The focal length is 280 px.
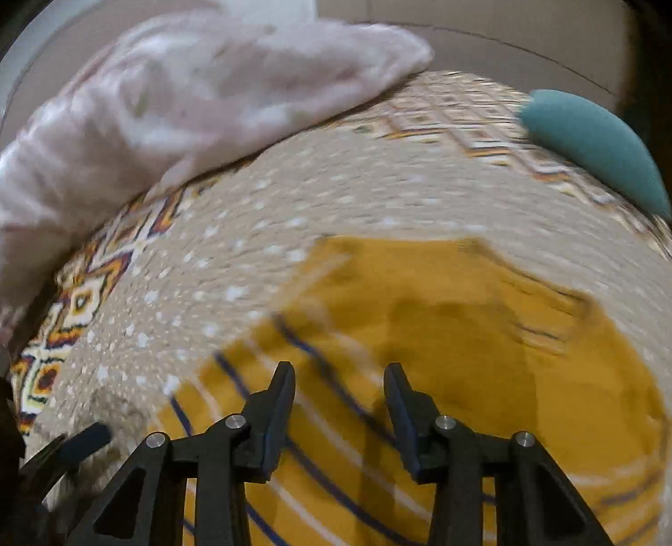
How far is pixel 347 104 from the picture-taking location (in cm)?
50.4

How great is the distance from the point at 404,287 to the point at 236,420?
0.148 m

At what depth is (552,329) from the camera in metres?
0.172

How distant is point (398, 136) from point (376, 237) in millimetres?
266

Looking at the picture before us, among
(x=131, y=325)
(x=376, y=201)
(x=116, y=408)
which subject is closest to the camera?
(x=116, y=408)

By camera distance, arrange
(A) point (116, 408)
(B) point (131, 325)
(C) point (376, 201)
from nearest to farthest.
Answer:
(A) point (116, 408) < (B) point (131, 325) < (C) point (376, 201)

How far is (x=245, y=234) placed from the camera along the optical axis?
0.930ft

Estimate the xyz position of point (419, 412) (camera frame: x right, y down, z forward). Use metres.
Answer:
(0.027, 0.044, 0.078)

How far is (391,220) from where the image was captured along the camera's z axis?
285 millimetres

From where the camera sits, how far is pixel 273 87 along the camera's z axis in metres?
0.395

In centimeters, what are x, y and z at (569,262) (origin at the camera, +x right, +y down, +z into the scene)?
(26.3, -2.0, 22.9)

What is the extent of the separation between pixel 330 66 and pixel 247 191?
0.340 metres

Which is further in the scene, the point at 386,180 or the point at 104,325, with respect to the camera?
the point at 386,180

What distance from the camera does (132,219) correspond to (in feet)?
1.164

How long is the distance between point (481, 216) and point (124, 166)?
1.771 ft

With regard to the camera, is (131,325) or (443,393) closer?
(443,393)

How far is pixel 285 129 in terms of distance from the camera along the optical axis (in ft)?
1.420

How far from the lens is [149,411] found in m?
0.167

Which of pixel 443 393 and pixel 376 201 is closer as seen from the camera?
pixel 443 393

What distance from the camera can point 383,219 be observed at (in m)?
0.286

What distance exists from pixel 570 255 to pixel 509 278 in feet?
0.412

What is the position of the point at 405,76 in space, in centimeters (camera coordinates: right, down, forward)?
(21.2, -62.3, 68.9)

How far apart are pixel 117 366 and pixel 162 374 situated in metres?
0.063
